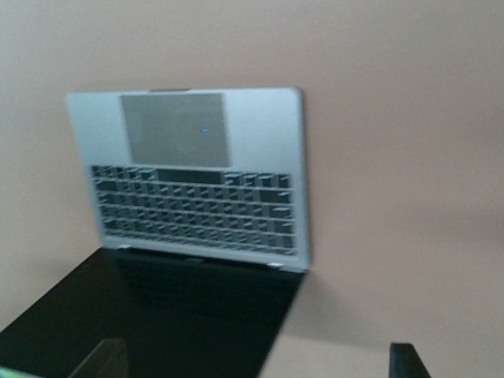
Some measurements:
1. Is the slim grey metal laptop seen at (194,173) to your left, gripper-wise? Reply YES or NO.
YES
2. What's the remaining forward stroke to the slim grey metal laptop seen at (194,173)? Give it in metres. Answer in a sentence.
In the gripper's forward direction, the gap from the tips to the slim grey metal laptop seen at (194,173) measures 0.366 m.
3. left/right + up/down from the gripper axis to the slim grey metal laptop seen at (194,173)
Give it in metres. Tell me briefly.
Go 0.099 m to the left and 0.037 m up.
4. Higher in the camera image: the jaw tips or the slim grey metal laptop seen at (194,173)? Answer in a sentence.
In the camera image, the slim grey metal laptop seen at (194,173) appears higher than the jaw tips.
